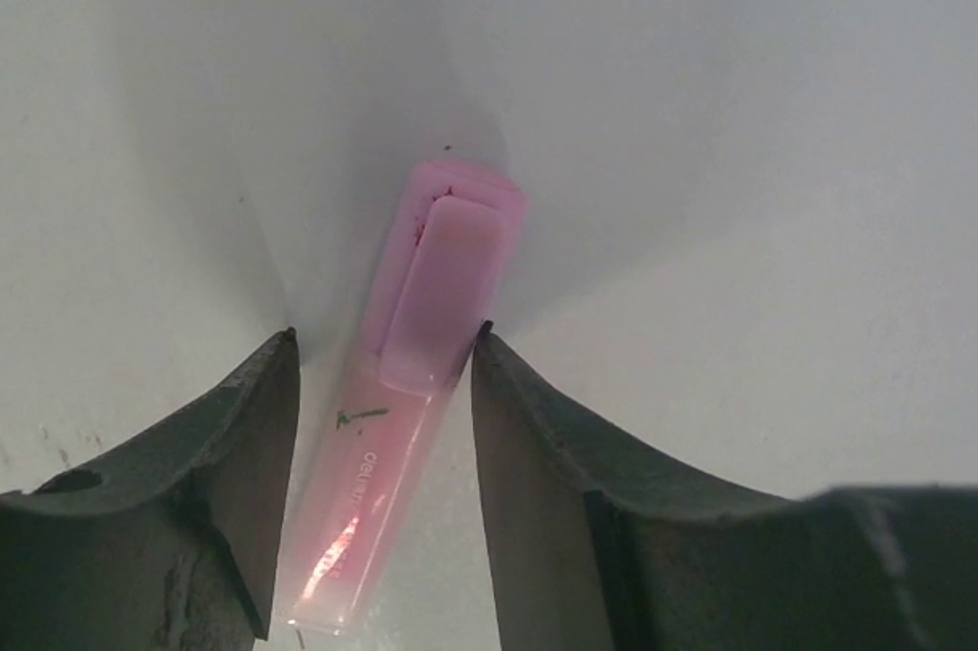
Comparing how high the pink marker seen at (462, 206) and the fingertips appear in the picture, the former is higher.
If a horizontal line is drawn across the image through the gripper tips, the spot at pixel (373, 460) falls below it.
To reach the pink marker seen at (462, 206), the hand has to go right.
